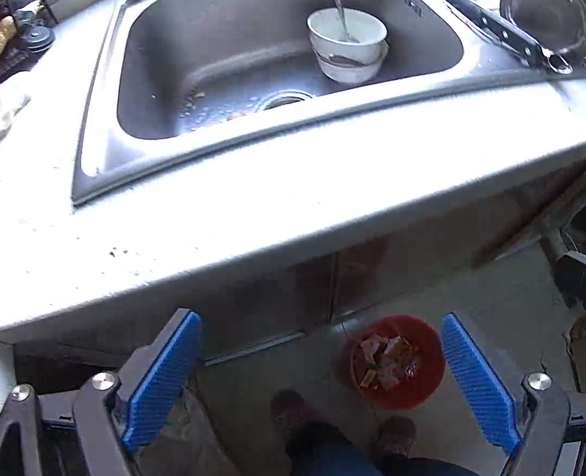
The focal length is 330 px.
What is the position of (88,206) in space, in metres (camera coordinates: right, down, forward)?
(-0.163, -0.023, 0.227)

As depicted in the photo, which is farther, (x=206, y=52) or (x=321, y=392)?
(x=321, y=392)

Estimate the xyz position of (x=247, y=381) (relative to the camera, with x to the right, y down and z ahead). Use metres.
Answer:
(-0.129, 0.394, 0.847)

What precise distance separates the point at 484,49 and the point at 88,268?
0.417m

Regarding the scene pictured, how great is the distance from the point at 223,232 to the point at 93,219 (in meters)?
0.112

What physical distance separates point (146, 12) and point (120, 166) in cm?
32.7

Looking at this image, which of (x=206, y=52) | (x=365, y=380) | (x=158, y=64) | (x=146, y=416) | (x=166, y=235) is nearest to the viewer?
(x=146, y=416)

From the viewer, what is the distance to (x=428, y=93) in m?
0.238

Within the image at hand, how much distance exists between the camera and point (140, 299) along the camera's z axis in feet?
0.687

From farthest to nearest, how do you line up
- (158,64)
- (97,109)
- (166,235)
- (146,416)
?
(158,64)
(97,109)
(166,235)
(146,416)

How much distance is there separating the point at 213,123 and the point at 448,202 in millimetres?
398

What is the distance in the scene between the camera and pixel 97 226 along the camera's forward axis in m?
0.220

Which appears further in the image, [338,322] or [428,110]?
[338,322]

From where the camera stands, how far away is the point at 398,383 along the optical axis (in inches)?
29.39

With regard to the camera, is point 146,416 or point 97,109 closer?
point 146,416

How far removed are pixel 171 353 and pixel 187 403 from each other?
780mm

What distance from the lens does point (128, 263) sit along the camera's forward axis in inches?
8.11

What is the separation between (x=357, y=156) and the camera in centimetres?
22.1

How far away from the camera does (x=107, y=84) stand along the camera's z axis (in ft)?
0.961

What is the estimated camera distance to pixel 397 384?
2.446 ft

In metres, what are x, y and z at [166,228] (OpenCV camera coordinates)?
(-0.086, -0.006, 0.213)

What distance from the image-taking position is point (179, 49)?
0.468 metres

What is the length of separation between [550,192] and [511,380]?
1.881ft
